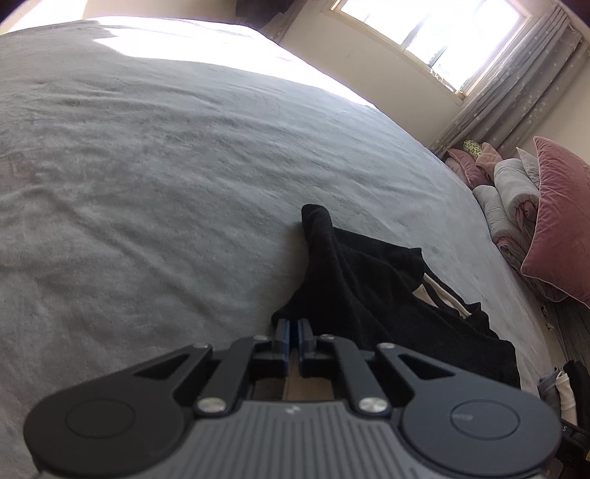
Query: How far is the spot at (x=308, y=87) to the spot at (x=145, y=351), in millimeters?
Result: 801 millimeters
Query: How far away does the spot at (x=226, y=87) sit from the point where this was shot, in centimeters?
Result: 39.2 centimeters
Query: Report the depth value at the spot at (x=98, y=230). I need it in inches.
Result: 5.6 inches
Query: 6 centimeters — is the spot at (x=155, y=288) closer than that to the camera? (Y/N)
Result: N
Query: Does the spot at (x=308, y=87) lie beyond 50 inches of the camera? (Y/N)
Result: N
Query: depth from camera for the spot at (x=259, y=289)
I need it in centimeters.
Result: 18.5 centimeters
